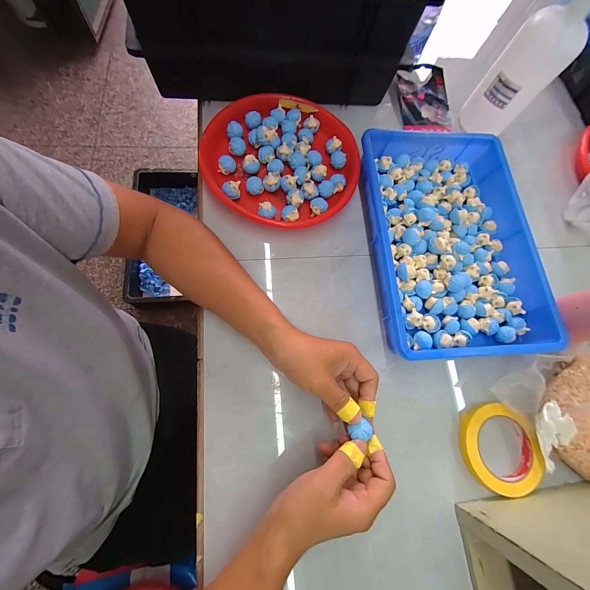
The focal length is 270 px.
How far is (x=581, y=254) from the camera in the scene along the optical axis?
52.5 centimetres

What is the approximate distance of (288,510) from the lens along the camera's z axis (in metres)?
0.264

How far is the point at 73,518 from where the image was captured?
299 millimetres

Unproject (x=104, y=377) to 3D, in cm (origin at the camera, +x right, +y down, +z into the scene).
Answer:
(-22.8, 9.9, 32.7)

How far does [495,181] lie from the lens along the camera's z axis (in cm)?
46.4

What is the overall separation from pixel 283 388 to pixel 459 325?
27.6cm

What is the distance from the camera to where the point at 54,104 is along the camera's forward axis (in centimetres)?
126.0

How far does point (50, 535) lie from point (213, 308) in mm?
274

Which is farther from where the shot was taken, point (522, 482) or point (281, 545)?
point (522, 482)

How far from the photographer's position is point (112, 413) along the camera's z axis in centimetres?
34.0

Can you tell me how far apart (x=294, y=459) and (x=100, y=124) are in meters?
1.638

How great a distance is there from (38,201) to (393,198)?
0.454m

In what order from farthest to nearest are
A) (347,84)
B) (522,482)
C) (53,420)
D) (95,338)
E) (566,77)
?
1. (566,77)
2. (347,84)
3. (522,482)
4. (95,338)
5. (53,420)

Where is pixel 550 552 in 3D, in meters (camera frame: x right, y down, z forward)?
(0.234, 0.237, 0.251)

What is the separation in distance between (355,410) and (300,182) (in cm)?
35.0

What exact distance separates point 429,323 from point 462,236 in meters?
0.164

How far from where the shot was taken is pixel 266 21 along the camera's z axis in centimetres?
38.7

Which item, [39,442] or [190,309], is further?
[190,309]

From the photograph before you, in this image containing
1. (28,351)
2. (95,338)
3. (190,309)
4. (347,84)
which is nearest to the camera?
(28,351)

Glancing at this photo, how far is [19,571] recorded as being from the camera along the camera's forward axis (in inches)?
9.11

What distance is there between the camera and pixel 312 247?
0.435m

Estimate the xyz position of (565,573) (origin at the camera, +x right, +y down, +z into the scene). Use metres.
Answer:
(0.224, 0.231, 0.226)

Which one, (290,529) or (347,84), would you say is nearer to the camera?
(290,529)
